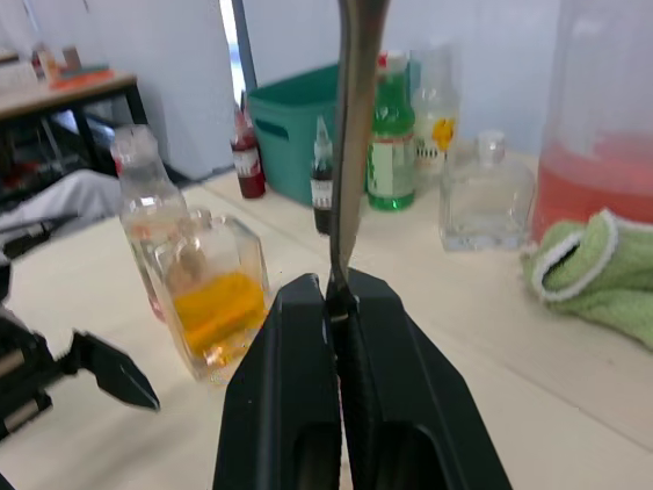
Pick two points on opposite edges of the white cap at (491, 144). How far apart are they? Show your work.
Real span ≈ 3.3 cm
Endpoints: (491, 130), (491, 163)
Span in pixels = 163 - 130 = 33 px
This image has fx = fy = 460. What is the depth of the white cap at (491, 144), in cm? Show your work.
Distance from the camera = focal length × real span / span in pixels = 460 × 3.3 / 33 = 46.0 cm
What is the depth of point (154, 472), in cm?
33.2
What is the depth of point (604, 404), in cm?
32.8
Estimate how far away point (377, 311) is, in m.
0.07
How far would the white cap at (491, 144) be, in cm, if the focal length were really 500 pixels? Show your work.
Distance from the camera = focal length × real span / span in pixels = 500 × 3.3 / 33 = 50.0 cm
